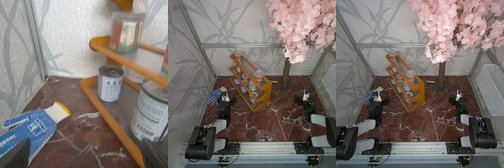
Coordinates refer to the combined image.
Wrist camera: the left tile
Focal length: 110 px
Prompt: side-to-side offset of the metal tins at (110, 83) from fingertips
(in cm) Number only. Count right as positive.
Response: 7.5

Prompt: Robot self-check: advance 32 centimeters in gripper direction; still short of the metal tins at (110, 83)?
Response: No.

